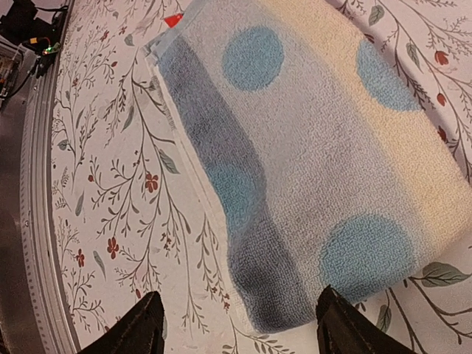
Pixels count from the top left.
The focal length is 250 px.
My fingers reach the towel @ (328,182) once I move 4.1 cm right, 3.6 cm up and 3.7 cm forward.
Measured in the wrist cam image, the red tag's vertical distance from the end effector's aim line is 13.3 cm up.
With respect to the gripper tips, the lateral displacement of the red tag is 6.1 cm left.
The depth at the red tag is 19.9 cm.
